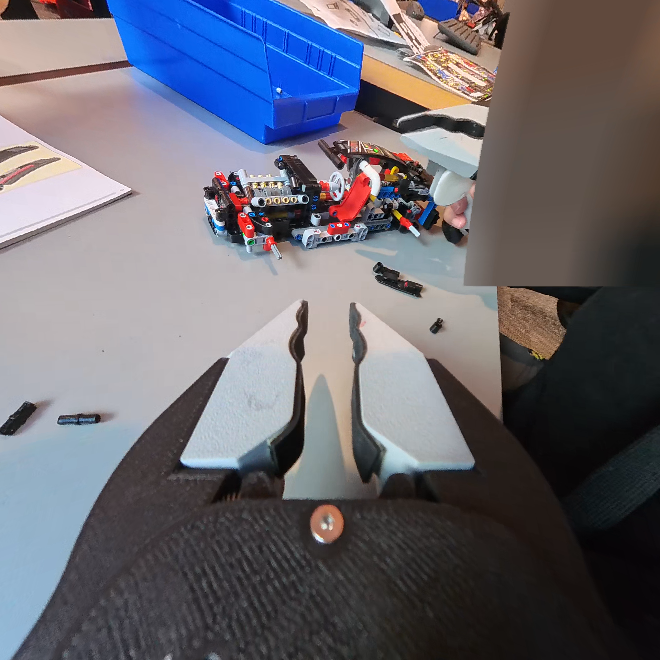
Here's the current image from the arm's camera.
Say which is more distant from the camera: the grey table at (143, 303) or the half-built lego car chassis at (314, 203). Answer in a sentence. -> Comparing the grey table at (143, 303) with the half-built lego car chassis at (314, 203), the object at greater depth is the half-built lego car chassis.
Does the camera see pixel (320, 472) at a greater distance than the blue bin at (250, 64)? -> no
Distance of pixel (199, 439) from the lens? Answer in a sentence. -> Pixel (199, 439) sits 7 cm from the camera.
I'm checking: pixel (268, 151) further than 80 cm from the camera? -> no
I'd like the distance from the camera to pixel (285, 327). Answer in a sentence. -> Pixel (285, 327) lies at roughly 11 cm from the camera.
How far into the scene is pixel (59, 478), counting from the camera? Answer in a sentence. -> Pixel (59, 478) has a depth from the camera of 13 cm.
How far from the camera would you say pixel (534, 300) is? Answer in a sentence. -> The distance between the lens and pixel (534, 300) is 151 cm.
